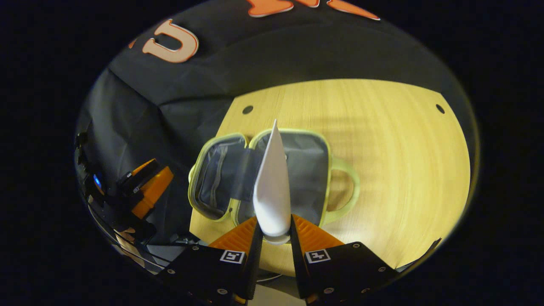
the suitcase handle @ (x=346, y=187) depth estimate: 285 mm.
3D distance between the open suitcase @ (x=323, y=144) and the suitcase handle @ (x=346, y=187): 129 mm.
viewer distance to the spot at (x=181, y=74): 373 mm.
